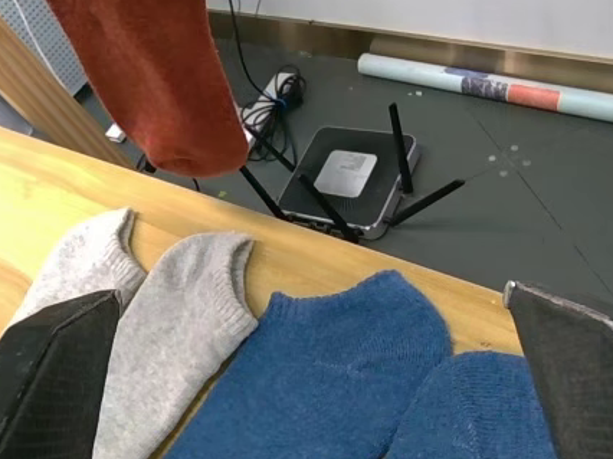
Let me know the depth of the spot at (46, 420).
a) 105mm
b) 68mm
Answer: b)
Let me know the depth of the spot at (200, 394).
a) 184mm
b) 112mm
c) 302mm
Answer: c)
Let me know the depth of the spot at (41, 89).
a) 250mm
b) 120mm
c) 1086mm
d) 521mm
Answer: d)
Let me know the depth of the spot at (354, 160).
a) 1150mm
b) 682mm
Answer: a)
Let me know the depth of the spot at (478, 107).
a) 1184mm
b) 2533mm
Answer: a)
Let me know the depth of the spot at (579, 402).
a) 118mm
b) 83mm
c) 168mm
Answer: b)
